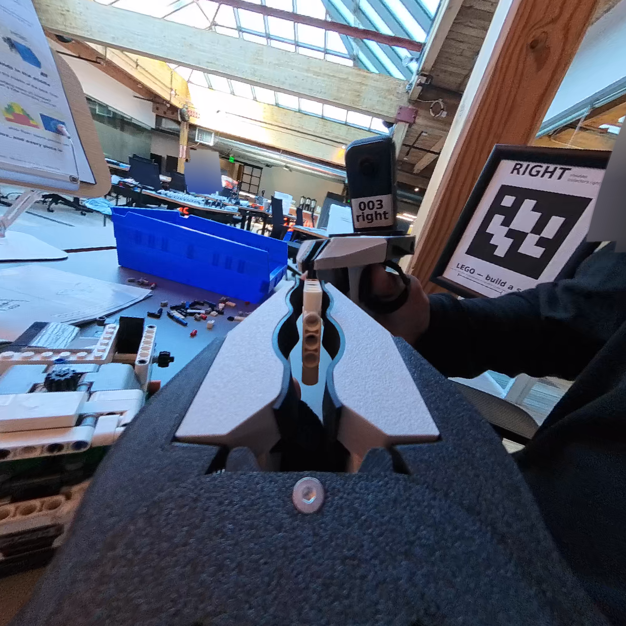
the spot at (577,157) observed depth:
457 millimetres.
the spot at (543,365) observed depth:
308 millimetres.
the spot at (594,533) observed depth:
175 millimetres.
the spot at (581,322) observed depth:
273 millimetres.
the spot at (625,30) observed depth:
1985 millimetres.
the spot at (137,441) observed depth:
62 millimetres.
